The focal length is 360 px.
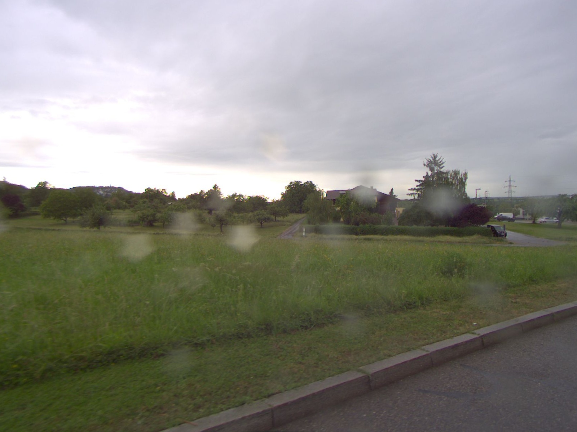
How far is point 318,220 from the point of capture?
260ft

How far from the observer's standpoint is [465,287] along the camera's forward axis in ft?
21.7

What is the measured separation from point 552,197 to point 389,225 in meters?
42.4

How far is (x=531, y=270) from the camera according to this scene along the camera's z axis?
26.4 feet

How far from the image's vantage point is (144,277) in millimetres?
5592

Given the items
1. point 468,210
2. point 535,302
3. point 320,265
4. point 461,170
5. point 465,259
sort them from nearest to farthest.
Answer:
point 535,302
point 320,265
point 465,259
point 468,210
point 461,170

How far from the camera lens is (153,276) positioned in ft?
17.6

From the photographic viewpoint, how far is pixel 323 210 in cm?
6933

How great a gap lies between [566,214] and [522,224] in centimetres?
986

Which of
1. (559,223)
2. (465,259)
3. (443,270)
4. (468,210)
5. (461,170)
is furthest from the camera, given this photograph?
(559,223)

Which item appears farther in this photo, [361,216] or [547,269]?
[361,216]

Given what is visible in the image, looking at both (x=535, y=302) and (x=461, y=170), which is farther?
(x=461, y=170)

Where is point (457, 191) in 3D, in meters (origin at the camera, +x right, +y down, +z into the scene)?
(29.94, -4.10, 63.81)

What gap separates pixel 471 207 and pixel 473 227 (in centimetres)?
342

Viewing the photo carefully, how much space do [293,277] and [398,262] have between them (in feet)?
12.5

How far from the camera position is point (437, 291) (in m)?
6.16

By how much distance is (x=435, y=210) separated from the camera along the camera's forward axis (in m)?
62.8

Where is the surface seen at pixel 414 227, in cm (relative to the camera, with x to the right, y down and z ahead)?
(2166, 198, 6182)

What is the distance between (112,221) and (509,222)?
289ft

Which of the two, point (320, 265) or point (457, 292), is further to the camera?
point (320, 265)

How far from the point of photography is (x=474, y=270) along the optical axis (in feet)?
25.1

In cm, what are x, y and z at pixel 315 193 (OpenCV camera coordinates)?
(514, -421, 6927)

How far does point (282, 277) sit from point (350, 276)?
3.95 ft
